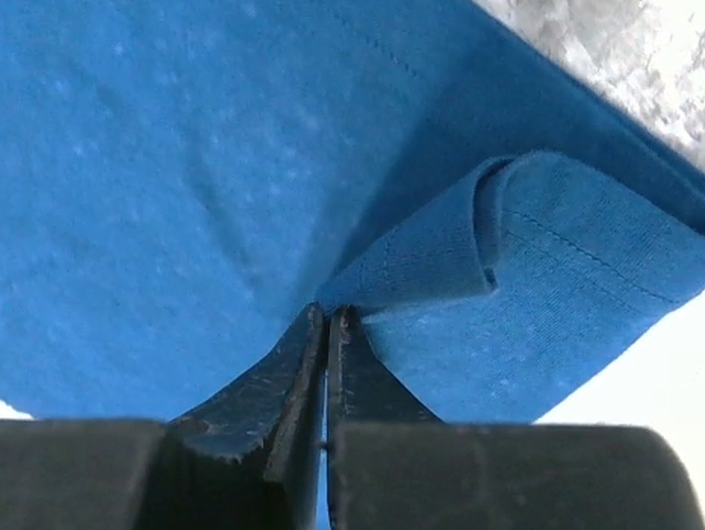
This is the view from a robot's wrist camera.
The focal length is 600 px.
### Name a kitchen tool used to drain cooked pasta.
A colander

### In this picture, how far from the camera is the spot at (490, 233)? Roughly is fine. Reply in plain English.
That's 13 centimetres.

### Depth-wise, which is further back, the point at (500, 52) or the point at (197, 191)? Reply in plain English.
The point at (197, 191) is the farther one.

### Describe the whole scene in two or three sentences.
A dark two-fingered gripper reaches in from the bottom and pinches a piece of blue fabric with visible stitching. Part of the fabric is folded over near the fingertips. A mottled grey and white surface shows at the upper right, and a bright pale area is at the lower right.

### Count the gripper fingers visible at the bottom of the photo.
Two fingers

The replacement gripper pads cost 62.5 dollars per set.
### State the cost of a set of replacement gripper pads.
62.5 dollars

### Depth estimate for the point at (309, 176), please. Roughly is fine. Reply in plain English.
Somewhere near 16 centimetres.

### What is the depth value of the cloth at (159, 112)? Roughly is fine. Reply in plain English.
Estimated at 16 centimetres.

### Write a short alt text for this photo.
A dark robot gripper pinches a fold of blue fabric.

